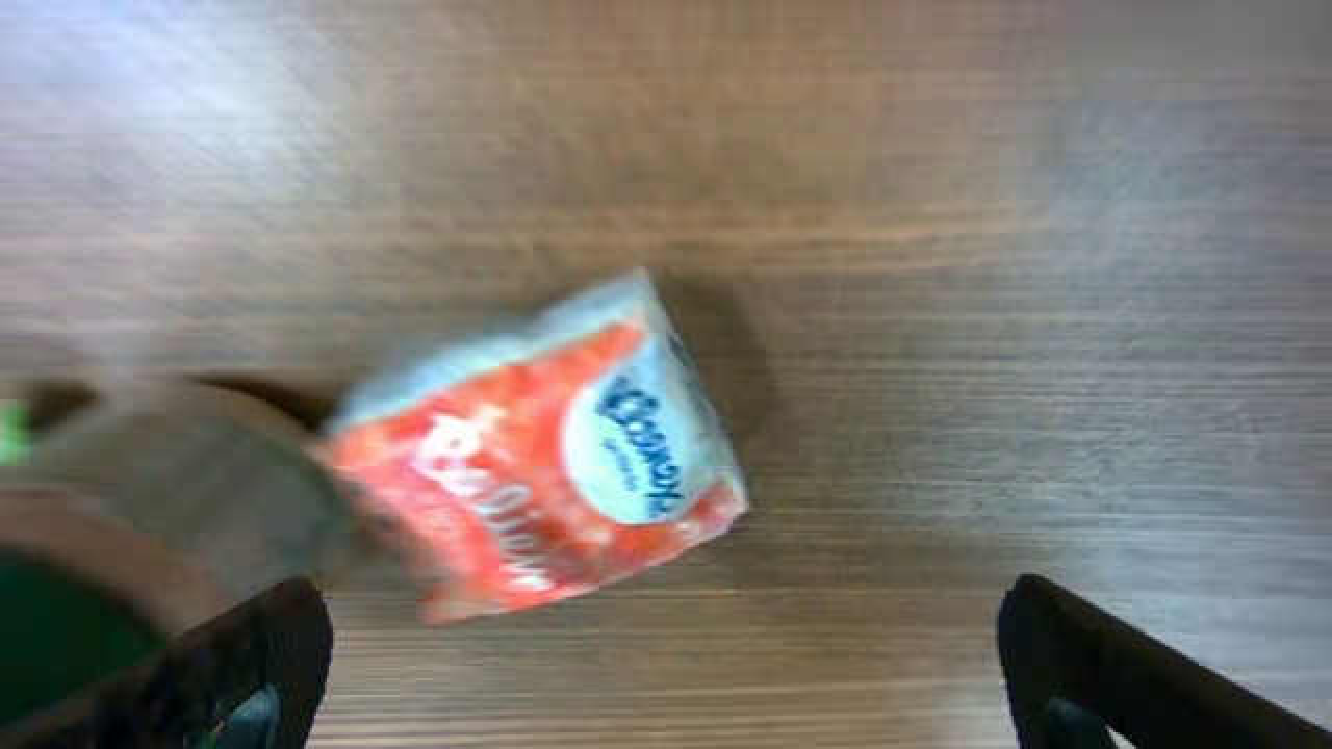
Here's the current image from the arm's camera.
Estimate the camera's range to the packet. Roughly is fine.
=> ~12 cm.
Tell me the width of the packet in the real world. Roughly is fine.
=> ~7 cm.
